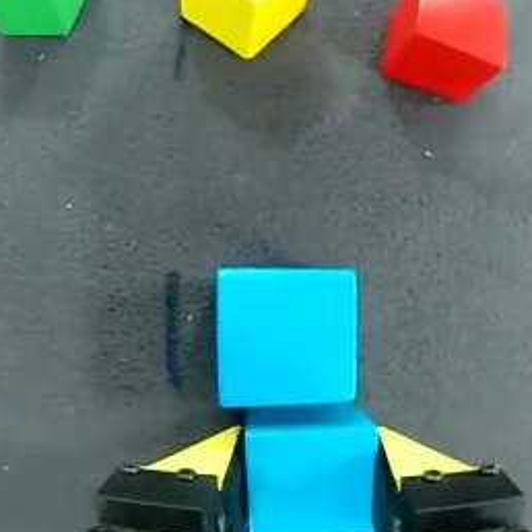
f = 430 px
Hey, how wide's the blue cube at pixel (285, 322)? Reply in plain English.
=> Somewhere near 1.2 in.
